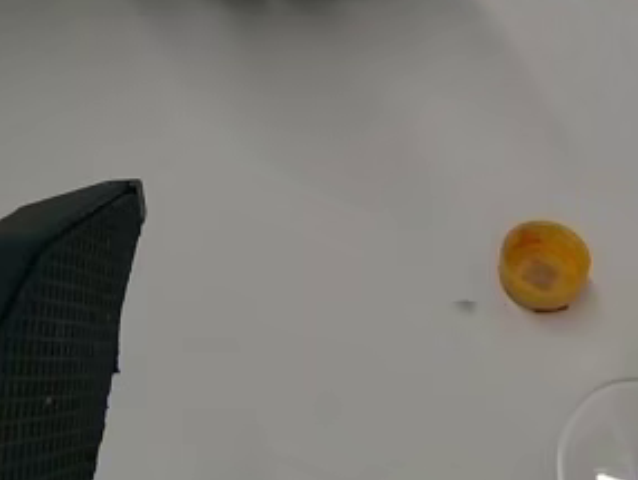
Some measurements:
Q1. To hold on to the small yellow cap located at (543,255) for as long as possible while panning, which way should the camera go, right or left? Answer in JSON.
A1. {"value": "right"}

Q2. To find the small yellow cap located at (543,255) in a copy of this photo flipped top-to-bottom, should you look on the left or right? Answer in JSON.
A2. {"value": "right"}

